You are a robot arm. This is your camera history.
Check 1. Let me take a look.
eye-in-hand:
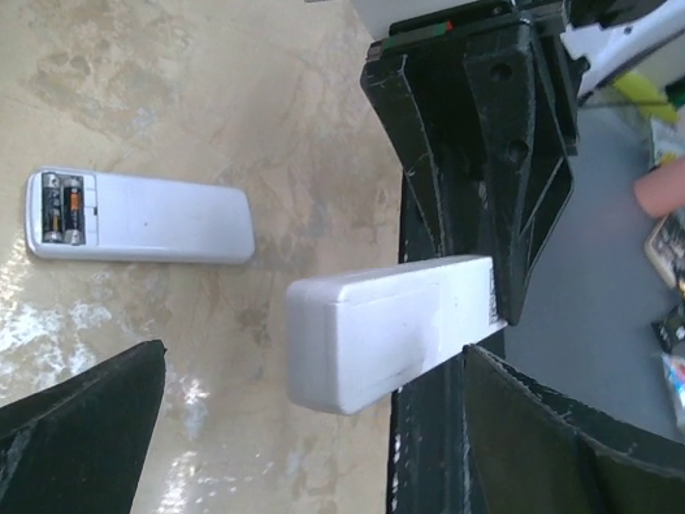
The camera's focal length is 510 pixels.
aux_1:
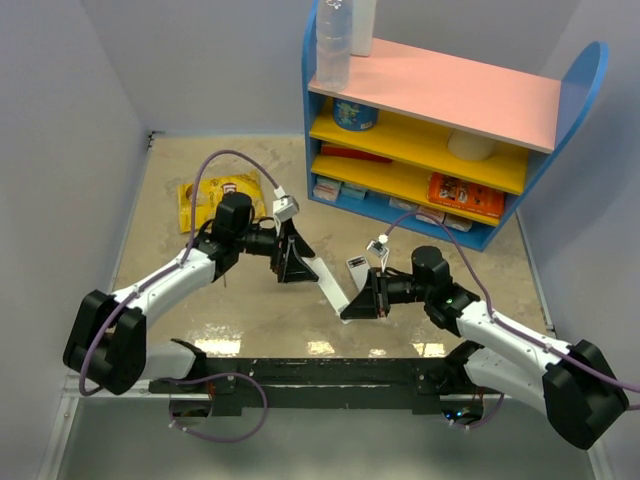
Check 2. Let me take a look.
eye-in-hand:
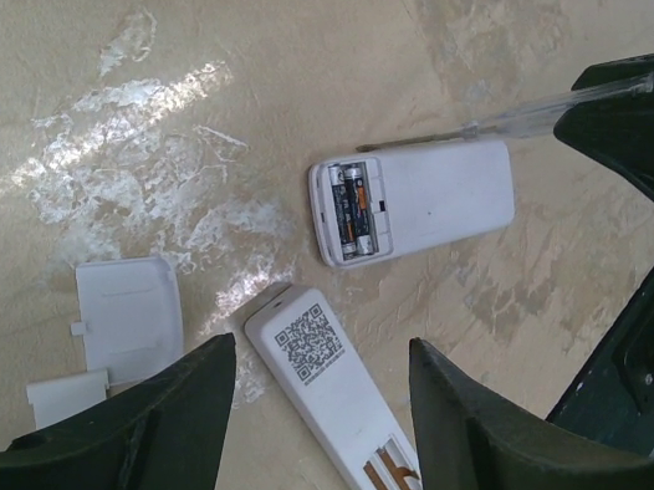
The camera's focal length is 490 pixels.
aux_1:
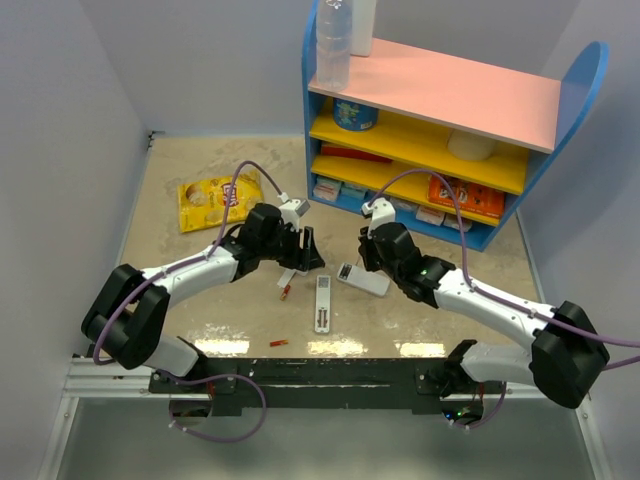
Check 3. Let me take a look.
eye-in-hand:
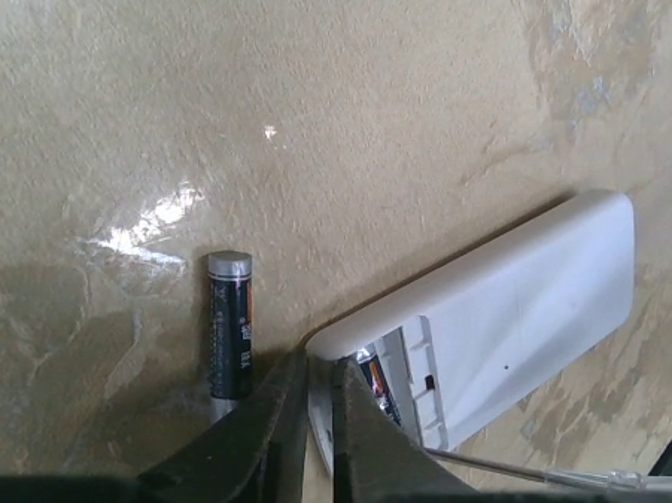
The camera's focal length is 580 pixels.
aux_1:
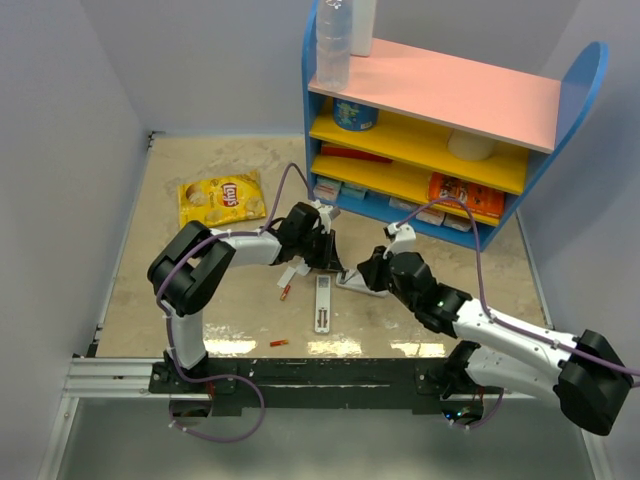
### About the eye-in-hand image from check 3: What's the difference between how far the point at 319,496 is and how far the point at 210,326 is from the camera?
3.3cm

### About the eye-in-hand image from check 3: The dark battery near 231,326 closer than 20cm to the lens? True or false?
true

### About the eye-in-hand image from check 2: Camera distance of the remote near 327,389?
21.9cm

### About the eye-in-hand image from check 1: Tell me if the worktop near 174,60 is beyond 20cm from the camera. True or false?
true

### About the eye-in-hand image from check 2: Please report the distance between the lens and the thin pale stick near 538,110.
17.1cm

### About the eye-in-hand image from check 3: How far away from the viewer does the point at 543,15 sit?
18.3cm

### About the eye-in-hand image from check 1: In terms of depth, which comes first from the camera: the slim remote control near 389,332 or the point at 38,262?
the slim remote control near 389,332

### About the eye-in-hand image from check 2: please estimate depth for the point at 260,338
20.5cm

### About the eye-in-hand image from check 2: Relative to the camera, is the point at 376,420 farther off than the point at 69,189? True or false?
true

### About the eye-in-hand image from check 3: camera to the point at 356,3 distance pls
14.3cm

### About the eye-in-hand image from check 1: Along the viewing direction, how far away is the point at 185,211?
32.2cm

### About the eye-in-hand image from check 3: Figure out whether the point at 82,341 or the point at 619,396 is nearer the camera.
the point at 82,341

